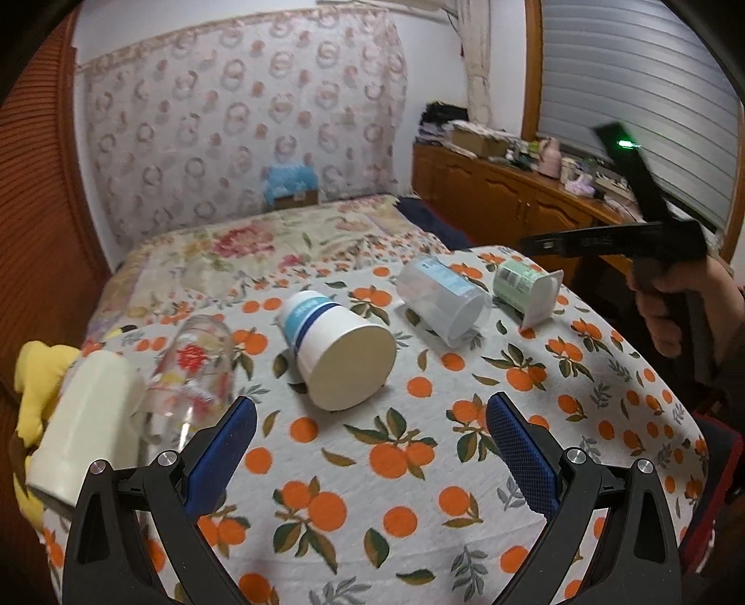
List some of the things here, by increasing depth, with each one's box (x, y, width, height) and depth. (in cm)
- clear plastic cup: [133, 315, 101, 136]; 15.0 cm
- cream white cup: [278, 290, 119, 121]; 18.1 cm
- clear plastic cup: [396, 256, 96, 92]; 23.0 cm
- pink bottle: [538, 138, 24, 41]; 123.1 cm
- cardboard box: [451, 128, 58, 30]; 140.6 cm
- wooden cabinet: [413, 145, 210, 138]; 145.6 cm
- cardboard box: [273, 190, 45, 20]; 172.4 cm
- blue plastic bag: [264, 165, 54, 43]; 172.5 cm

